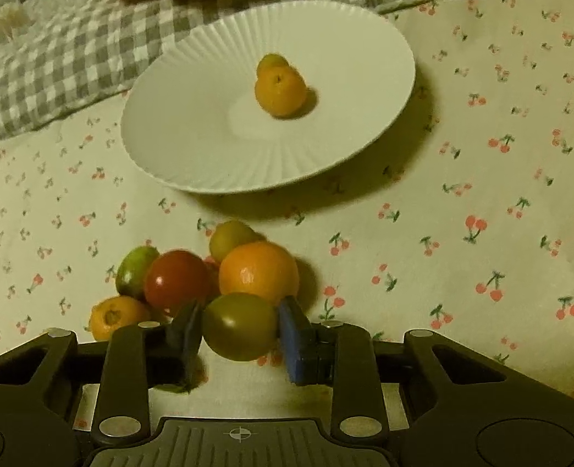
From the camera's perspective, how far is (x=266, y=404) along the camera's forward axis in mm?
187

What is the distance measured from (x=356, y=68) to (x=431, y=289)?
0.562 feet

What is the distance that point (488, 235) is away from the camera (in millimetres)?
203

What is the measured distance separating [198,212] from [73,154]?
187 mm

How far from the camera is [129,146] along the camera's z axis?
0.260 m

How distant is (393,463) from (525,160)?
8.95 inches

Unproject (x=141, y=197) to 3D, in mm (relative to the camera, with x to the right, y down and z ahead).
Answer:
(-107, -26, 288)

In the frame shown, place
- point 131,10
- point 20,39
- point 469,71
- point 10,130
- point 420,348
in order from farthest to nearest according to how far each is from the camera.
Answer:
point 20,39
point 10,130
point 131,10
point 469,71
point 420,348

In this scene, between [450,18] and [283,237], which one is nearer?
[283,237]

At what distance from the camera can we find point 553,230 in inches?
7.56

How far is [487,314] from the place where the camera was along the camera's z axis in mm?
181

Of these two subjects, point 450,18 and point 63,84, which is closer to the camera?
point 450,18

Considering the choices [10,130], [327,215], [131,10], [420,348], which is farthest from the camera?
[10,130]

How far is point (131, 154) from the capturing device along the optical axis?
25.3 cm

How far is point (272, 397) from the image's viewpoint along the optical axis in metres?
0.189

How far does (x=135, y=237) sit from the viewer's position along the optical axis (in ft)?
0.885

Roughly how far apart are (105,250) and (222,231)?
104 mm

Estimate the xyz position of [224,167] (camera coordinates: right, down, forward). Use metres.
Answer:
(-0.039, -0.041, 0.254)

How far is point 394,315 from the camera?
0.640 ft

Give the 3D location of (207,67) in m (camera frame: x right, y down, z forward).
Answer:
(-0.065, -0.139, 0.321)

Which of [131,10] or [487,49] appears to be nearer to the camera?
[487,49]

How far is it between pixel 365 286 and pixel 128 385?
0.509ft

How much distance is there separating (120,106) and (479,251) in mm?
348
